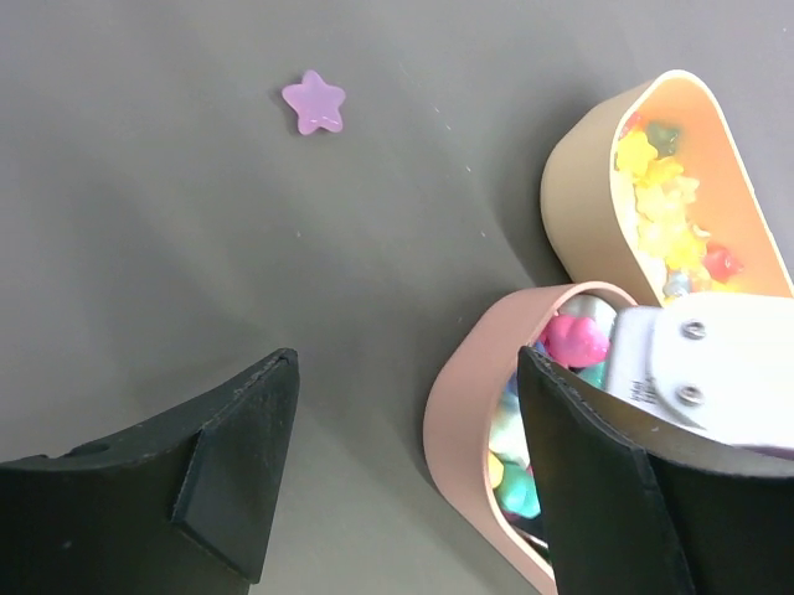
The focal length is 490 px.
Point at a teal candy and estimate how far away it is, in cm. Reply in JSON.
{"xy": [516, 492], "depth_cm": 16.0}
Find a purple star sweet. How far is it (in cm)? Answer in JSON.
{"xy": [315, 99], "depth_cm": 16.4}
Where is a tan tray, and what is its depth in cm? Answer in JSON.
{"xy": [469, 384], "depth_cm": 16.3}
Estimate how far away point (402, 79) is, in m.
0.18
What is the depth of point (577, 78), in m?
0.23
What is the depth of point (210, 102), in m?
0.15
